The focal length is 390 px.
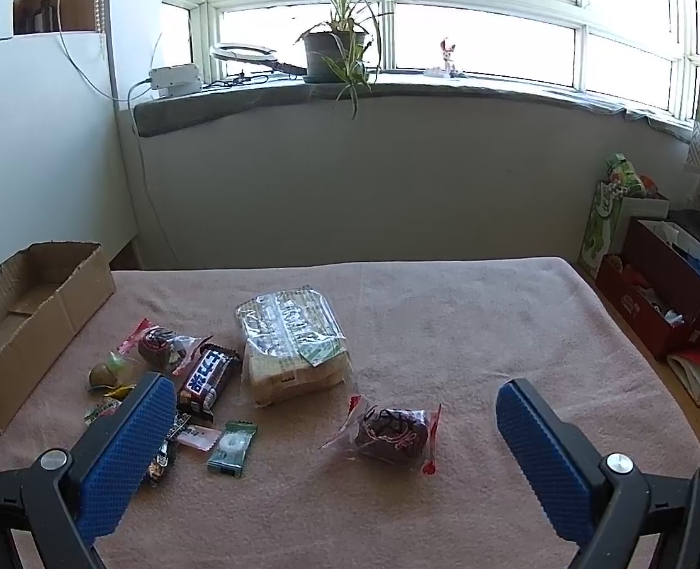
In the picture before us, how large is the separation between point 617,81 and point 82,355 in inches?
83.00

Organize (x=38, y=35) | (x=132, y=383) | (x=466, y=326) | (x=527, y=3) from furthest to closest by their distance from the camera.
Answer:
(x=527, y=3)
(x=38, y=35)
(x=466, y=326)
(x=132, y=383)

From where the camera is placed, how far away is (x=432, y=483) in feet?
0.737

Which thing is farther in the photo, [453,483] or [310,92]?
[310,92]

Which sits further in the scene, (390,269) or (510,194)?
(510,194)

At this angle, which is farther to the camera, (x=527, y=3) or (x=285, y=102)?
(x=527, y=3)

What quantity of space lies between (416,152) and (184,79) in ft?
1.886

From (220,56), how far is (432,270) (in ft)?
3.529

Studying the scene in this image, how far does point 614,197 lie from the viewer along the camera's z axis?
0.762 metres

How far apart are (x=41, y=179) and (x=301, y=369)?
0.609 meters

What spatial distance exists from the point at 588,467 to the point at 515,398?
0.031 m

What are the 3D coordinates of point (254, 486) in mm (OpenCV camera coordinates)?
(-62, 134, 226)

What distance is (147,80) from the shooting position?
2.308 feet

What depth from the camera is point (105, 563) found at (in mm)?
158

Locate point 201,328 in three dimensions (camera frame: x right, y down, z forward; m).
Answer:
(-0.148, 0.045, 0.369)

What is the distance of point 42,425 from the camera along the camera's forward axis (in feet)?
0.786

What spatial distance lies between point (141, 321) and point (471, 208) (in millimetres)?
738

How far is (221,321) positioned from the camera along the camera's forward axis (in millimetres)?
379

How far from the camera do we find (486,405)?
27.9cm

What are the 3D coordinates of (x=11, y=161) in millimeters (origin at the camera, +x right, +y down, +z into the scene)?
(-546, -193, 423)

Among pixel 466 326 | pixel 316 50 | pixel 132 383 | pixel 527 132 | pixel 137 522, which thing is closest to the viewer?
pixel 137 522

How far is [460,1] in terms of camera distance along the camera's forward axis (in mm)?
1187

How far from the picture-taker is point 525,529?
0.616 feet
